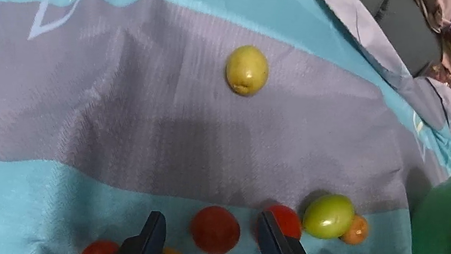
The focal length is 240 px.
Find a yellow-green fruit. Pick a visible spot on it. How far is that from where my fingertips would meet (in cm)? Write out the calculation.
Where the fingertips would meet: at (212, 217), depth ≈ 13.1 cm
Yellow-green fruit: at (247, 63), depth ≈ 17.6 cm
Forward = object depth − fingertip depth = 17.6 − 13.1 = 4.5 cm
Right of the fingertips ≈ 2.7 cm
Down from the fingertips ≈ -10.6 cm
Straight-line distance = √(forward² + right² + down²) = √(4.5² + 2.7² + (-10.6)²) = 11.8 cm
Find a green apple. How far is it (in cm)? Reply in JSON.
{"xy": [328, 217], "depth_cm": 14.8}
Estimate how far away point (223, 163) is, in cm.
16.6
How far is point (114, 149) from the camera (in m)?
0.132
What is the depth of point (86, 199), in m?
0.111
